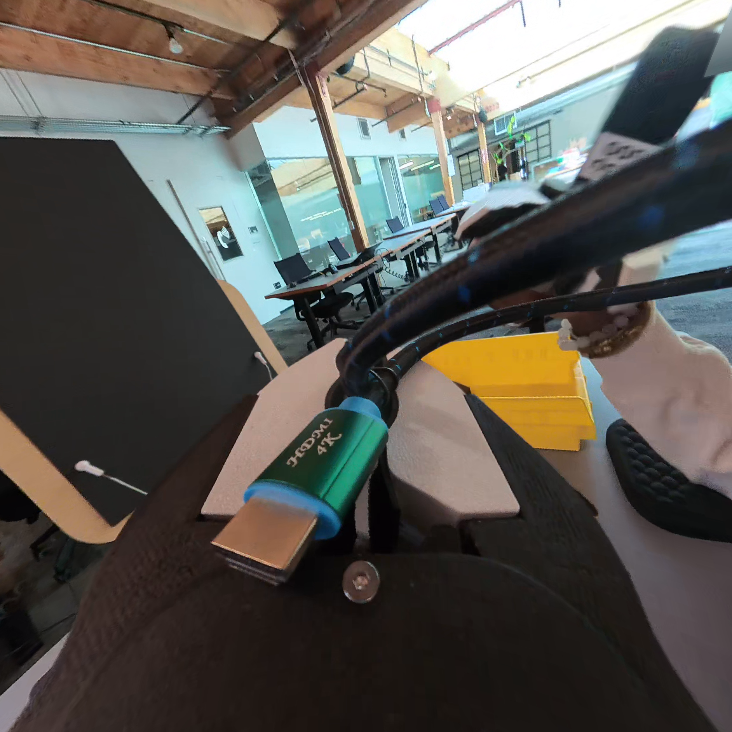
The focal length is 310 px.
> Need depth of point [538, 429] from the camera. Answer in a sentence.
From the viewpoint of this photo, point [538, 429] is 45.4 cm away.
> Need depth of point [492, 661] from the camera. Answer in a sentence.
From the viewpoint of this photo, point [492, 661] is 4.2 cm away.
> Need depth of point [175, 65] from the camera. Answer in a sentence.
From the viewpoint of this photo, point [175, 65] is 381.6 cm away.
